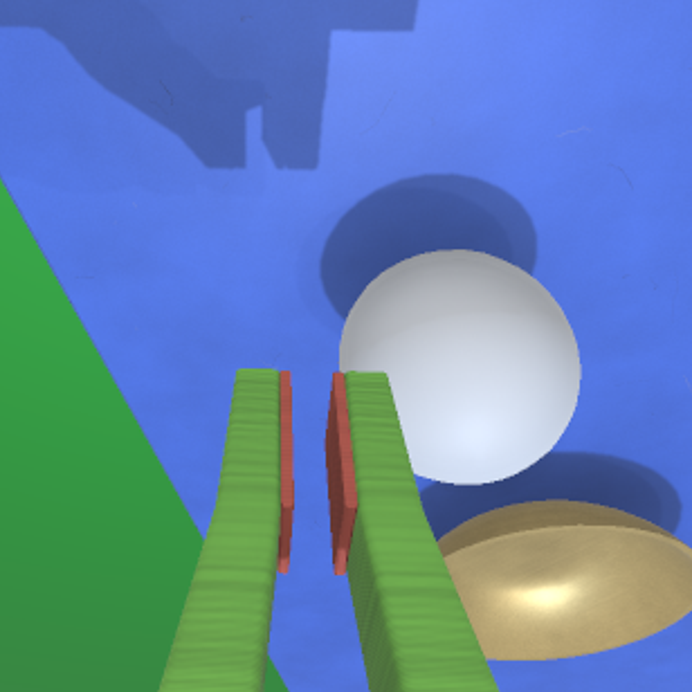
Prompt: If I'm looking through this camera, how far away is the bowl at 569,578? In inches, please.
Response: 14.6

Prompt: what depth is the spot at 378,133 at
In inches, please.
Response: 7.1

Prompt: distance camera the ball at 468,362
In inches, please.
Response: 6.7

Prompt: Less than 4 in between the lens and the spot at 158,351?
Response: No.

Prompt: How far into the scene is the spot at 419,320, counting from the camera? In inches, please.
Response: 6.8

Prompt: Compute the depth of the spot at 360,686 in camera coordinates. In inches, please.
Response: 19.0

Prompt: Is the spot at 601,520 in front of the spot at 445,167, as seen from the camera?
Response: No.

